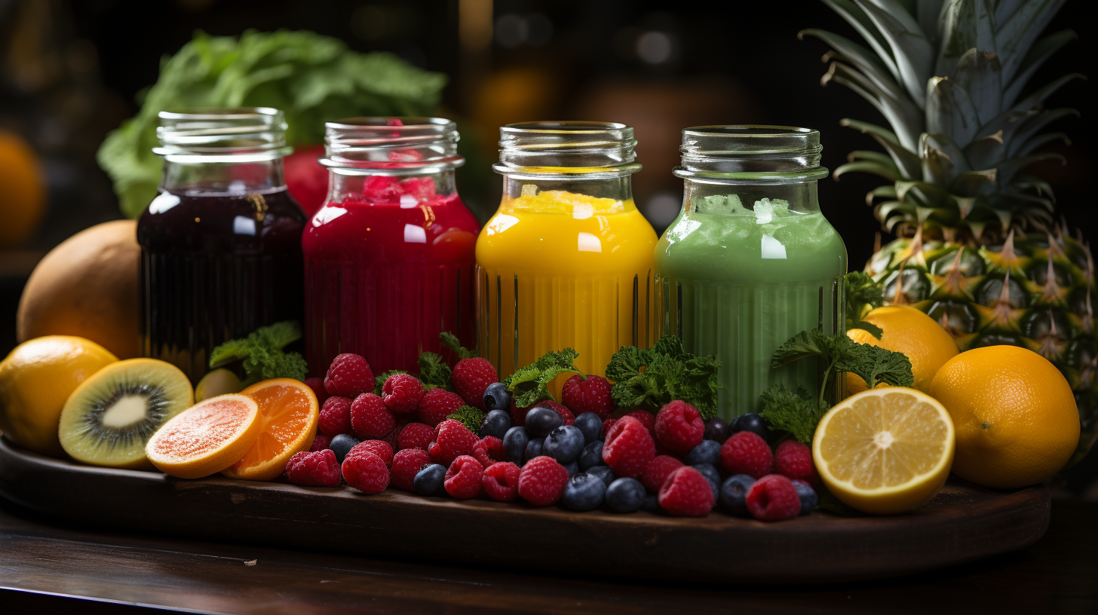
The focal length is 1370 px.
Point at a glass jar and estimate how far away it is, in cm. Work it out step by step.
Position in the image: (750, 256)
Endpoints: (748, 412), (750, 126)
Apparent size = sqrt((750 - 748)**2 + (412 - 126)**2) = 286 px
Physical size ~ 12.8 cm
Distance from the camera = focal length * physical size / apparent size = 1370 * 12.8 / 286 = 61.3 cm
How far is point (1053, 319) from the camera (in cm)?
70.1
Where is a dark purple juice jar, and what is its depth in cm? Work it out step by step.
Position in the image: (219, 235)
Endpoints: (197, 380), (238, 108)
Apparent size = sqrt((238 - 197)**2 + (380 - 108)**2) = 275 px
Physical size ~ 14.1 cm
Distance from the camera = focal length * physical size / apparent size = 1370 * 14.1 / 275 = 70.2 cm
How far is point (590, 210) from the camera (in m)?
0.642
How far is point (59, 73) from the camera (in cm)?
125.1
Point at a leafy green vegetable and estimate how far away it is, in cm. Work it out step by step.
Position in the image: (262, 83)
Endpoints: (103, 142), (443, 76)
Apparent size = sqrt((443 - 103)**2 + (142 - 76)**2) = 346 px
Physical size ~ 23.5 cm
Distance from the camera = focal length * physical size / apparent size = 1370 * 23.5 / 346 = 93.0 cm
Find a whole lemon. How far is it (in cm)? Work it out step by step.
Position in the image: (1007, 415)
Endpoints: (962, 353), (1051, 475)
Apparent size = sqrt((1051 - 962)**2 + (475 - 353)**2) = 151 px
Physical size ~ 6.6 cm
Distance from the camera = focal length * physical size / apparent size = 1370 * 6.6 / 151 = 59.9 cm
